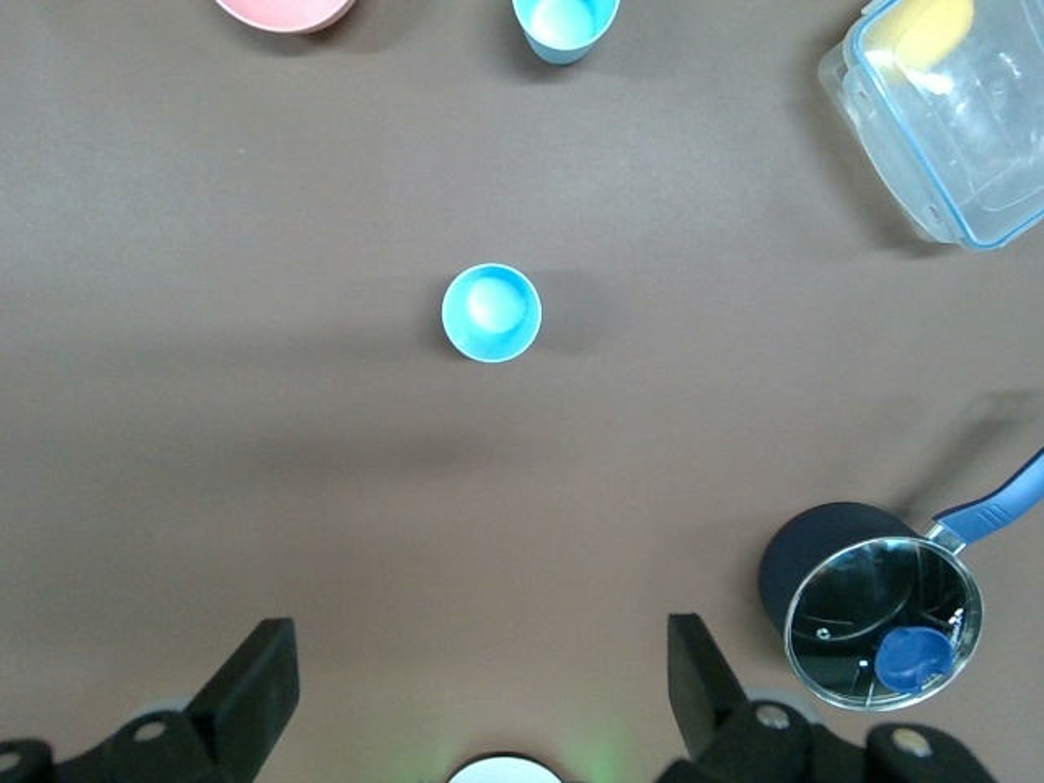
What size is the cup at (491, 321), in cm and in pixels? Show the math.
Physical span ≈ 8.4 cm
Edge pixels: (491, 263), (491, 362)
Apparent span = 362 − 263 = 99 px
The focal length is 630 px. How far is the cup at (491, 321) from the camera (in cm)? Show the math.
Depth = focal length × physical span ÷ apparent span = 630 × 8.4 ÷ 99 = 53.5 cm
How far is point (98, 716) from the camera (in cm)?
67.8
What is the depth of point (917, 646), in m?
0.503
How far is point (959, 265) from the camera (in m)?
0.554
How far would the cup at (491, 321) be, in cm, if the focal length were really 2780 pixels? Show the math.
Depth = focal length × physical span ÷ apparent span = 2780 × 8.4 ÷ 99 = 235.9 cm
